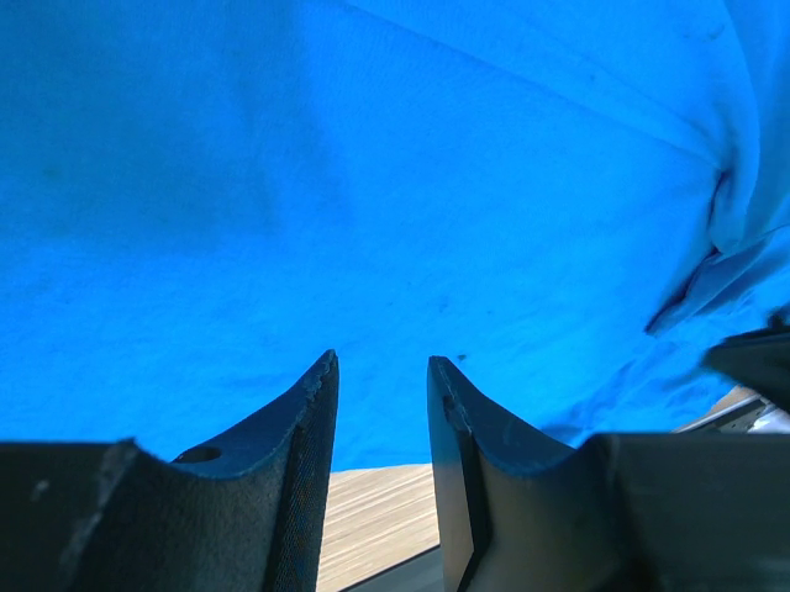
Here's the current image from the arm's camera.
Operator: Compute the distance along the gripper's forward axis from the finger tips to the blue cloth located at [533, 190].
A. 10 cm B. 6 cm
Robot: A
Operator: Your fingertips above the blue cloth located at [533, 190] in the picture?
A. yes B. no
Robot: B
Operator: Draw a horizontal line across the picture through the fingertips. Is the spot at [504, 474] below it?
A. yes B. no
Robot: A
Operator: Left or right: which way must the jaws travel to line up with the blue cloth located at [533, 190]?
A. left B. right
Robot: B
